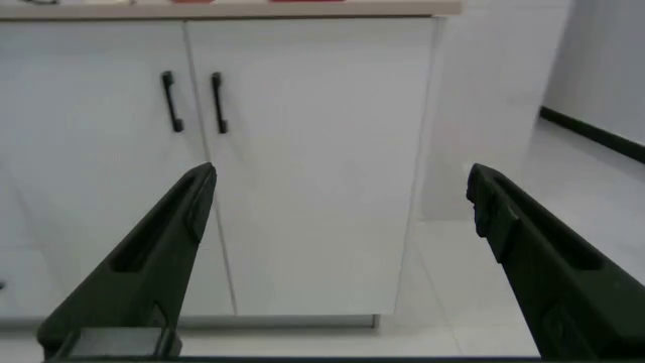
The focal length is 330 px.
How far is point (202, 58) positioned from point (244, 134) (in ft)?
0.452

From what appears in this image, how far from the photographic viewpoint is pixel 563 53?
6.605 feet

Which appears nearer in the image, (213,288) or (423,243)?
(213,288)

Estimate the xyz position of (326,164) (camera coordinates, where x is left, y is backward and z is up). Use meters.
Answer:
(-0.012, -0.602, 0.032)

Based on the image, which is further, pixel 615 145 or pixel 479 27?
pixel 615 145

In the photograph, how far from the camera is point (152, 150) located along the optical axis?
1.964 feet

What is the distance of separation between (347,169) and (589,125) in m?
1.998

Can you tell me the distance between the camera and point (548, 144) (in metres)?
1.890

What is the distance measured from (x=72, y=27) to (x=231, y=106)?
0.261 meters

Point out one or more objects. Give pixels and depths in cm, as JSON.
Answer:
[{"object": "double cabinet doors", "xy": [301, 151], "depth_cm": 59.2}]

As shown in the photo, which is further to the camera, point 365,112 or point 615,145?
point 615,145

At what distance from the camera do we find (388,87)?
534 millimetres

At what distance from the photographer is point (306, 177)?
0.617 meters

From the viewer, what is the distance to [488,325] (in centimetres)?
87.2

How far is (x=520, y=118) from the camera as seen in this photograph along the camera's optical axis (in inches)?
46.02

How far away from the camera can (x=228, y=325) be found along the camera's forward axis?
0.882 meters

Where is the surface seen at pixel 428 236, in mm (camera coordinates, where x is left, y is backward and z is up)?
(-385, -1158, -190)

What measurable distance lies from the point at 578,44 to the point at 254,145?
2.226 metres
